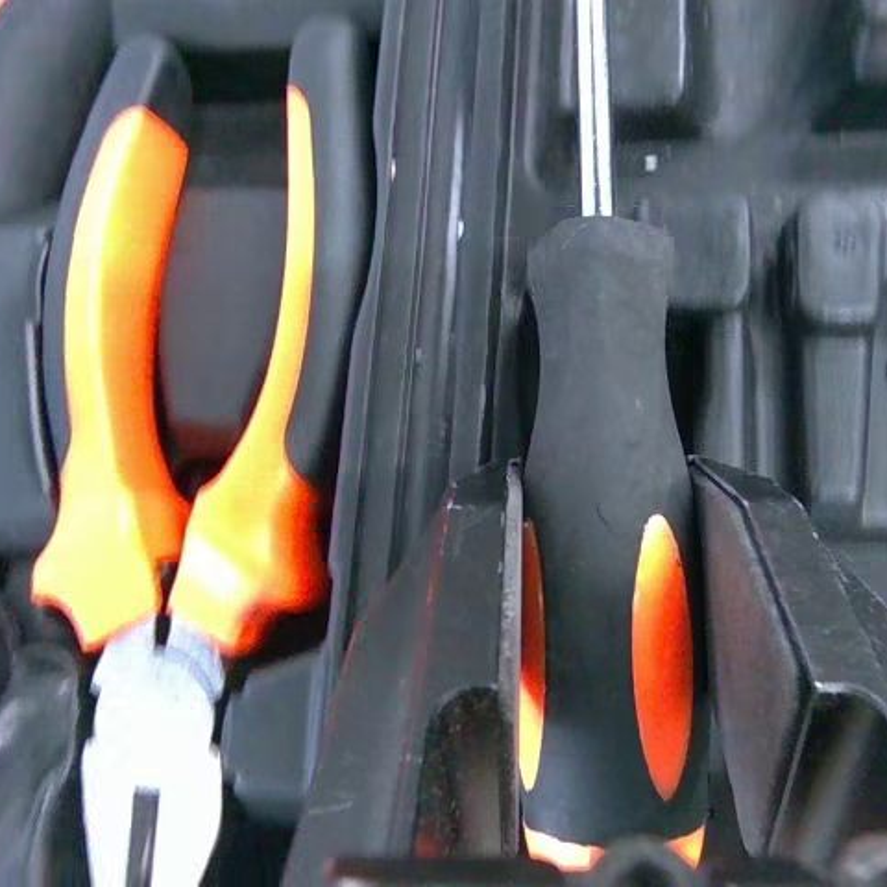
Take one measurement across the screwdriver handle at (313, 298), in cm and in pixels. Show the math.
Real size ~ 9.8 cm
Edge pixels: (235, 652), (368, 50)
Size in the image = sqrt((368 - 235)**2 + (652 - 50)**2) = 617 px
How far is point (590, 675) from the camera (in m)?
0.078
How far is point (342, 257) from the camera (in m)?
0.111
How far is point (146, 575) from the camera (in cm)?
10.4
